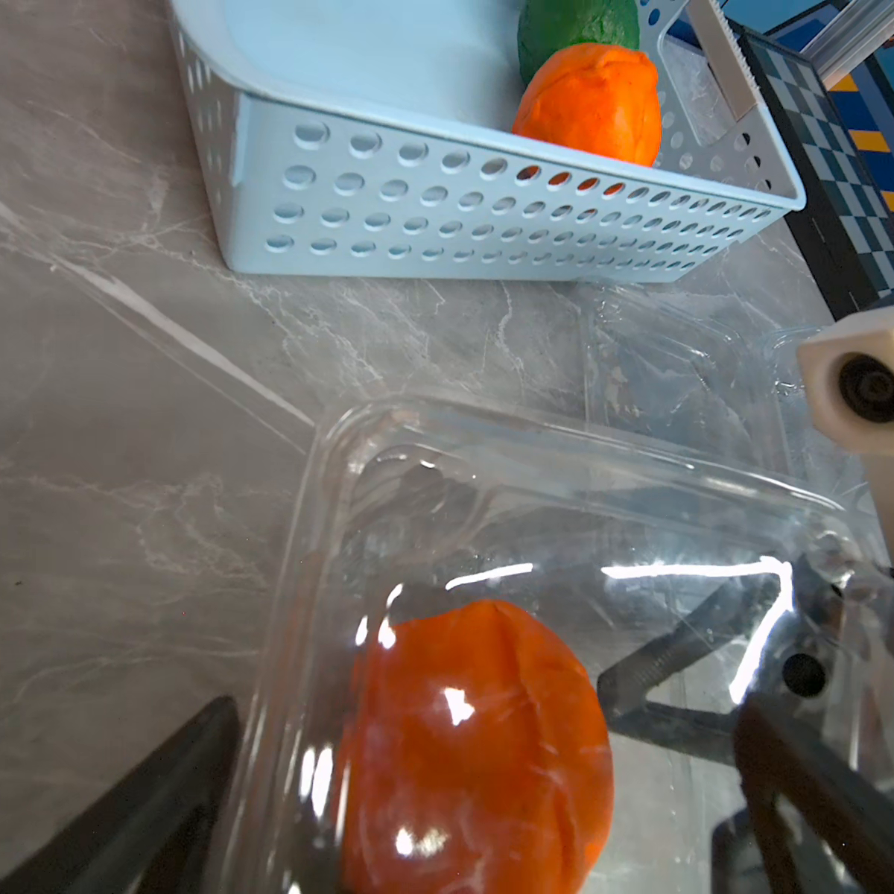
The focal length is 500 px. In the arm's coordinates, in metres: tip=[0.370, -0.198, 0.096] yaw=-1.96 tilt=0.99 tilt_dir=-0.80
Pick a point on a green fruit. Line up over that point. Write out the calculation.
Green fruit: pixel (565, 29)
Going straight down, the gripper lands at: (365, 704)
Gap right in the image: about 0.062 m
Gap up in the image: about 0.304 m
Image right, in the arm's axes = (cos(yaw), sin(yaw)) = (cos(-1.96), sin(-1.96)) = (-0.379, -0.925)
Image up, in the arm's axes = (-sin(yaw), cos(yaw)) = (0.925, -0.379)
Move = gap right * image right + gap up * image up = 0.062 * (-0.379, -0.925) + 0.304 * (0.925, -0.379) = (0.258, -0.173) m
New position = tip + move = (0.370, -0.198) + (0.258, -0.173) = (0.628, -0.371) m
Distance to move = sqrt(0.258^2 + (-0.173)^2) = 0.311 m
Lined up before the move (within 0.02 m)? 0.311 >= 0.02, so no
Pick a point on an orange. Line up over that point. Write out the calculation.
Orange: pixel (591, 97)
Going straight down, the gripper lands at: (365, 704)
Gap right in the image: about 0.061 m
Gap up in the image: about 0.235 m
Image right, in the arm's axes = (cos(yaw), sin(yaw)) = (cos(-1.96), sin(-1.96)) = (-0.379, -0.925)
Image up, in the arm's axes = (-sin(yaw), cos(yaw)) = (0.925, -0.379)
Move = gap right * image right + gap up * image up = 0.061 * (-0.379, -0.925) + 0.235 * (0.925, -0.379) = (0.194, -0.145) m
New position = tip + move = (0.370, -0.198) + (0.194, -0.145) = (0.564, -0.343) m
Distance to move = sqrt(0.194^2 + (-0.145)^2) = 0.242 m
Lined up before the move (within 0.02 m)? 0.242 >= 0.02, so no
